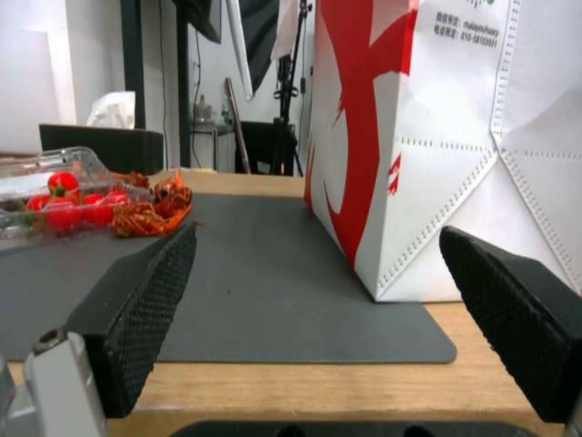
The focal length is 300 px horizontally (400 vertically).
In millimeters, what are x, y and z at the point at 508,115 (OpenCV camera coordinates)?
(170, -60, 227)

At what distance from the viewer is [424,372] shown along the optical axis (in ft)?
0.541

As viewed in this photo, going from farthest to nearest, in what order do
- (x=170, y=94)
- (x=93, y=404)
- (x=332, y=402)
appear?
(x=170, y=94)
(x=332, y=402)
(x=93, y=404)

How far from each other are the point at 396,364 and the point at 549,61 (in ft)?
0.694

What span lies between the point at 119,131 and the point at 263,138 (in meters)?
2.121

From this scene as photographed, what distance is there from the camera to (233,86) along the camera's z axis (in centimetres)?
274.6

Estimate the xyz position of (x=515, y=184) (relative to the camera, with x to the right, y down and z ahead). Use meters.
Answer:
(0.182, -0.021, 0.236)

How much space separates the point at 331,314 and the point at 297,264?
0.255 feet

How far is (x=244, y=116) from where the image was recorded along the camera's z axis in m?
2.821

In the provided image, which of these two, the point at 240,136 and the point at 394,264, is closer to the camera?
the point at 394,264

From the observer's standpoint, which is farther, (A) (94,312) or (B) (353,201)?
(B) (353,201)

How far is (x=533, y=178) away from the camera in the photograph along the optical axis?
23.6cm

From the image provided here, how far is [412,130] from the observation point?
209 millimetres

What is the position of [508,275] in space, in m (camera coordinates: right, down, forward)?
(0.066, 0.013, 0.088)

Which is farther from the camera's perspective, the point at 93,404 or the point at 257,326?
the point at 257,326

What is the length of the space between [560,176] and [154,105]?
45.39 inches

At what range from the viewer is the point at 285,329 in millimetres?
193

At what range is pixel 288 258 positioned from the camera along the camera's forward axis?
298mm

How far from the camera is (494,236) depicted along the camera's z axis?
9.45 inches

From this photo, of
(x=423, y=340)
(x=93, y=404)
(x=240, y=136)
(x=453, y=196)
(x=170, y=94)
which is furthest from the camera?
(x=240, y=136)

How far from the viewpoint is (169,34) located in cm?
117.9

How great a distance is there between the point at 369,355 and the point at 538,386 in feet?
0.334

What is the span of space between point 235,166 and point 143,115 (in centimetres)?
180.1
